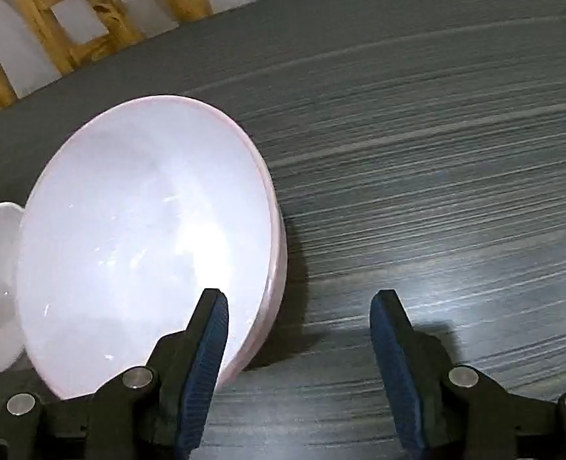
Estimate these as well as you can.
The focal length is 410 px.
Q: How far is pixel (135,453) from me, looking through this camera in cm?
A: About 5.9 centimetres.
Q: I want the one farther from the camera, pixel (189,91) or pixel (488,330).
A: Pixel (189,91).
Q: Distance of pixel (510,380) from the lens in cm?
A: About 17.9 centimetres.
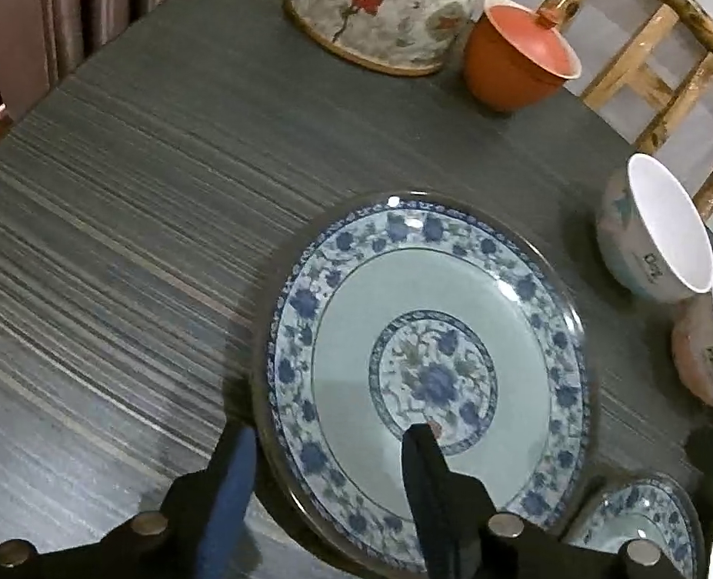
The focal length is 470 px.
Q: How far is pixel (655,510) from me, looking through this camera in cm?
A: About 24.9 centimetres.
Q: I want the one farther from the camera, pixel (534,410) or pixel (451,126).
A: Pixel (451,126).
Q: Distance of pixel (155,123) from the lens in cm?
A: About 23.1 centimetres.
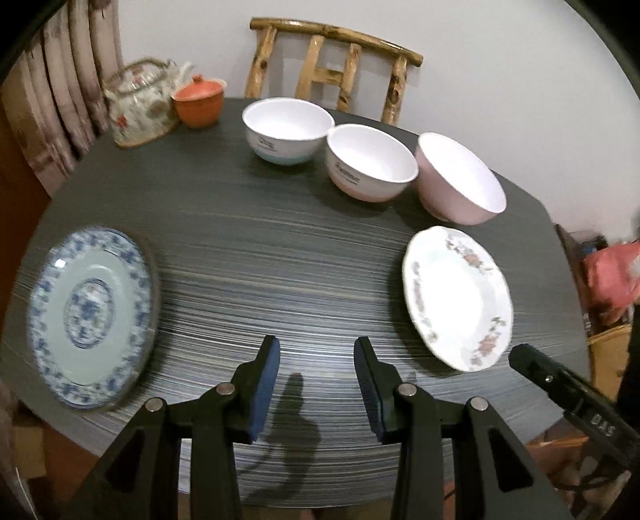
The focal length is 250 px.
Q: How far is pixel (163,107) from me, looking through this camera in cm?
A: About 26.1 centimetres.
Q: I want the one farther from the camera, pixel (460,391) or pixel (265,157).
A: Pixel (265,157).
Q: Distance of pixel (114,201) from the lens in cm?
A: About 23.4 centimetres.
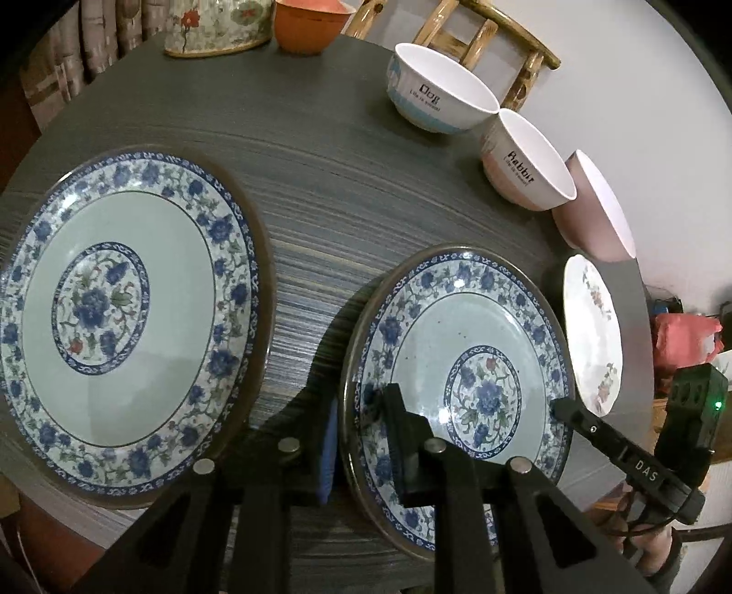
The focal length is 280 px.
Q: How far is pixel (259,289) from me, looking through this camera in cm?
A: About 12.0 centimetres.
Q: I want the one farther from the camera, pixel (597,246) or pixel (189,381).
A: Pixel (597,246).
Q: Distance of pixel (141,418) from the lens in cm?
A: About 9.6 centimetres.
